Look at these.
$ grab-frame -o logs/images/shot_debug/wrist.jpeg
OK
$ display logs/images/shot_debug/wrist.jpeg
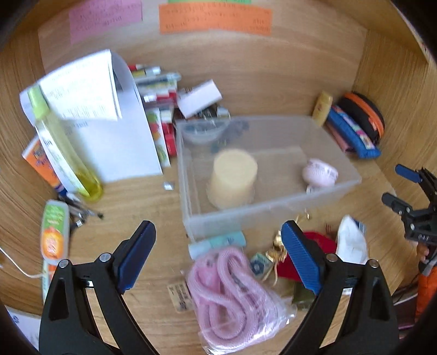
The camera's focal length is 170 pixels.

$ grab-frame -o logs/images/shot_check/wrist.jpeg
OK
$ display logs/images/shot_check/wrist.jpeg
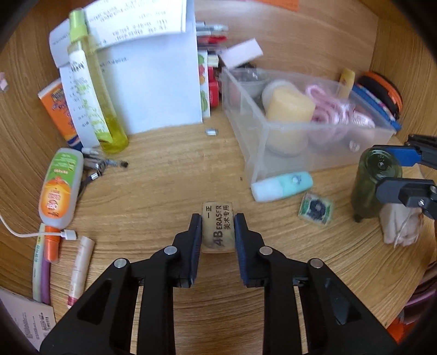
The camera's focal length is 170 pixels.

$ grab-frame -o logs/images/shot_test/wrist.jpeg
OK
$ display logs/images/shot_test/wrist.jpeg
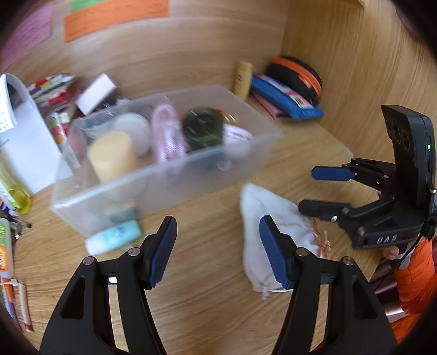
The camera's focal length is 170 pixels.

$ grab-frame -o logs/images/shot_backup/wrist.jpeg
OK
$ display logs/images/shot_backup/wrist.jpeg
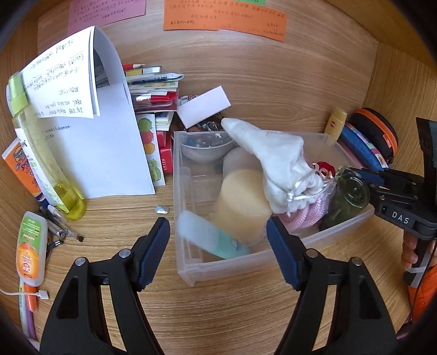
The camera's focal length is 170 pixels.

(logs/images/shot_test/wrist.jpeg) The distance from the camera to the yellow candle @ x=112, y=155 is 14 cm.
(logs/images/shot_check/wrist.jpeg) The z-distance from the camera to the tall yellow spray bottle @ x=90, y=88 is 13 cm.
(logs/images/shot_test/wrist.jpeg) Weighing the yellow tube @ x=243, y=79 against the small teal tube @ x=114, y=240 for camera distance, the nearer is the small teal tube.
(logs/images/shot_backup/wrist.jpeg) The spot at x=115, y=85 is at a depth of 11 cm.
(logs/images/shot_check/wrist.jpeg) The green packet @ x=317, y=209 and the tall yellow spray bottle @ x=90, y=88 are 28 cm apart.
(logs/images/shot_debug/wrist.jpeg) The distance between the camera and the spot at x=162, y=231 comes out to 21 cm.
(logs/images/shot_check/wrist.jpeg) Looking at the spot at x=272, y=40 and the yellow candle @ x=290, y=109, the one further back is the spot at x=272, y=40.
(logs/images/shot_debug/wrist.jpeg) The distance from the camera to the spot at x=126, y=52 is 20 cm.
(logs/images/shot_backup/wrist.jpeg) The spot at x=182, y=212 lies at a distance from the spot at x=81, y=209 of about 19 cm.
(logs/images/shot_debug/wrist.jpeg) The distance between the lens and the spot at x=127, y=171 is 26 cm.
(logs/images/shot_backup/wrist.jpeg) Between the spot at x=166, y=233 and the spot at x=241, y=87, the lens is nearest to the spot at x=166, y=233.
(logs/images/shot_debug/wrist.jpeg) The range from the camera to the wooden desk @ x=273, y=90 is 34 cm.
